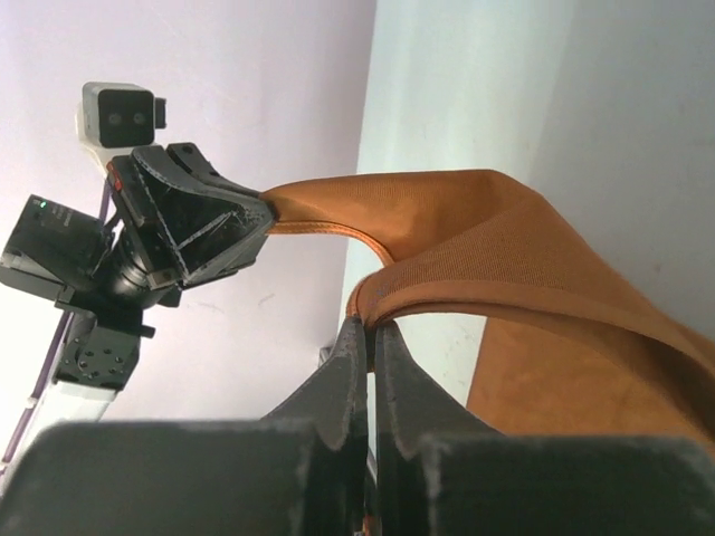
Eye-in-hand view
Prompt: Which object has the greater depth, the spot at (385, 20) or the spot at (181, 277)?
Response: spot at (385, 20)

Prompt: What depth would a depth sensor at the camera report for the spot at (397, 166) in centimetres? Roughly is fine. Number only.
Response: 60

Prompt: Guess how far the spot at (225, 375) is from the lens. Report lengths in centimetres. Roughly is fine. Number only.
Response: 94

Prompt: Which sits closer to the camera, the spot at (574, 91) or the spot at (708, 325), in this frame?
Response: spot at (708, 325)

Prompt: Tell me the distance between the camera and the spot at (615, 381). Report lengths in centimetres. Roughly is fine. Number only.
Response: 29

